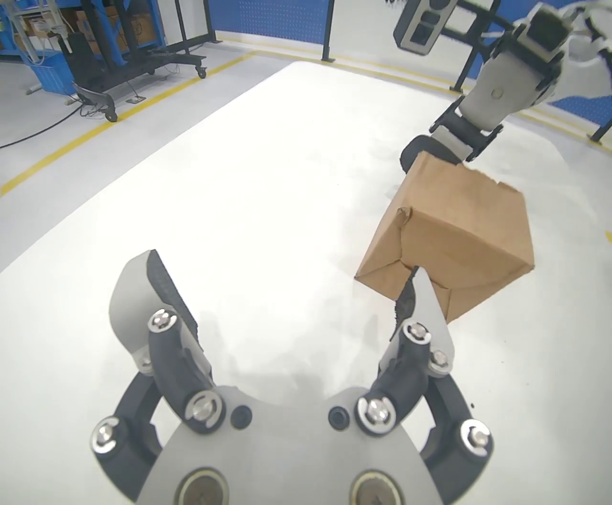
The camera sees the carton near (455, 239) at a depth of 0.4 feet.
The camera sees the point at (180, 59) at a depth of 6.3 feet.
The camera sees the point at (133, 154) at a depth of 4.2 feet.
